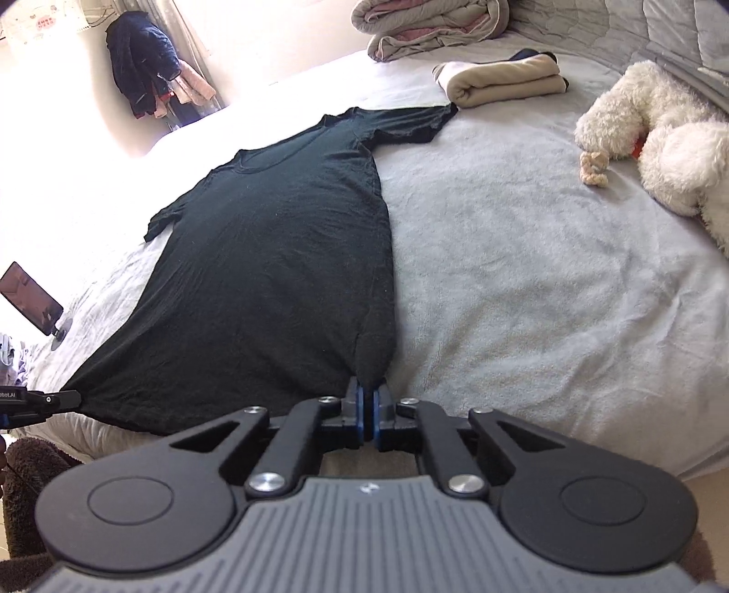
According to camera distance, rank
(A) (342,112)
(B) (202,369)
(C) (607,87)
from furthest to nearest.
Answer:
(A) (342,112), (C) (607,87), (B) (202,369)

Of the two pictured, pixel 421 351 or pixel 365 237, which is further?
pixel 365 237

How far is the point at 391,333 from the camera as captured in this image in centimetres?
21.6

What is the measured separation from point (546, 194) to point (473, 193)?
0.069 m

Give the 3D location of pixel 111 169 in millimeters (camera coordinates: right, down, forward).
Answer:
(-1864, -969, 1813)

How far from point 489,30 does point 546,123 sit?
75.3cm

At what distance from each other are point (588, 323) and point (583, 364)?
0.098ft

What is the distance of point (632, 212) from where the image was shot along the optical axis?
8.29 inches

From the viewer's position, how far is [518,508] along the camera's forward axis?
47mm

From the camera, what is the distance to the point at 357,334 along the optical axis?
0.748ft

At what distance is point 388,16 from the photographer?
0.792 metres

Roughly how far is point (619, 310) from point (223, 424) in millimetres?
217

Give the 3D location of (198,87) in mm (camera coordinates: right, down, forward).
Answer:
(-1356, -1731, 2074)

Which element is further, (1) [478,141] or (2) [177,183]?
(2) [177,183]

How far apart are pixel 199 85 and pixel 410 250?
2.832m

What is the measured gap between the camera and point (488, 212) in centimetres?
27.0

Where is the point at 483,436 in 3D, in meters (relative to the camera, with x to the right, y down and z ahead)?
(0.029, 0.033, 0.076)

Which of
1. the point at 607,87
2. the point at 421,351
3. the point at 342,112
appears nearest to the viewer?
the point at 421,351

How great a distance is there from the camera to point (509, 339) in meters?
0.189

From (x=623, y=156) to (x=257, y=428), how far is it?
15.10 inches

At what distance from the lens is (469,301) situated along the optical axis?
0.712ft

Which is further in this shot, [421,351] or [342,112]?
[342,112]

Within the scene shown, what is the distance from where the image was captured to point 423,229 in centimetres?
28.5
